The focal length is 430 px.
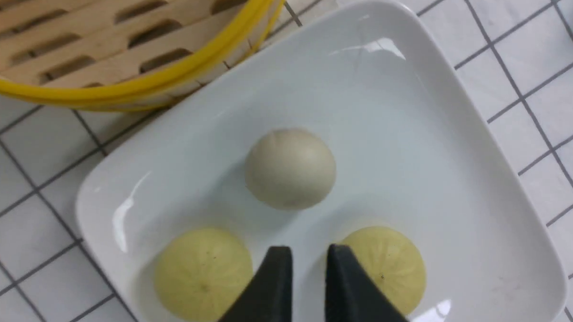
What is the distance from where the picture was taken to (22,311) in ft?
0.901

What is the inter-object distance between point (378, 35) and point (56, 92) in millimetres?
173

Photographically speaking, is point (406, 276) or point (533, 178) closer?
point (406, 276)

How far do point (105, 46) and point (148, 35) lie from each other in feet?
0.075

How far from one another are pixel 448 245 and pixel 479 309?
1.85 inches

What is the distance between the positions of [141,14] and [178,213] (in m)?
0.115

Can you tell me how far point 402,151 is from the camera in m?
0.267

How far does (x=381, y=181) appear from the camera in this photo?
26.8 centimetres

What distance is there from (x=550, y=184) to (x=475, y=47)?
103 mm

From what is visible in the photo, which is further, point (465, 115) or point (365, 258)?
point (465, 115)

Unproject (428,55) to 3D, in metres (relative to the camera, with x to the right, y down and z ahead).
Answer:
(0.089, -0.066, 0.270)

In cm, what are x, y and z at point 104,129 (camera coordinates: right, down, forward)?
(-11.1, -1.9, 26.7)

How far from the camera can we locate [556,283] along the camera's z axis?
0.284 m

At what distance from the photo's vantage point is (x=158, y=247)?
0.266 m

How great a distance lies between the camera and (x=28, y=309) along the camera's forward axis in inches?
10.81

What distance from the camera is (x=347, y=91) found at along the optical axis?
0.262m

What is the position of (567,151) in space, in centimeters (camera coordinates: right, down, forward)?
(18.5, -0.6, 28.2)

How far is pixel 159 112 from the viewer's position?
0.874 feet

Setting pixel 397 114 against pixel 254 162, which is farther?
pixel 397 114

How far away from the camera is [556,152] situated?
0.281 m

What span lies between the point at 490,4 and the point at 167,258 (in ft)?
0.821
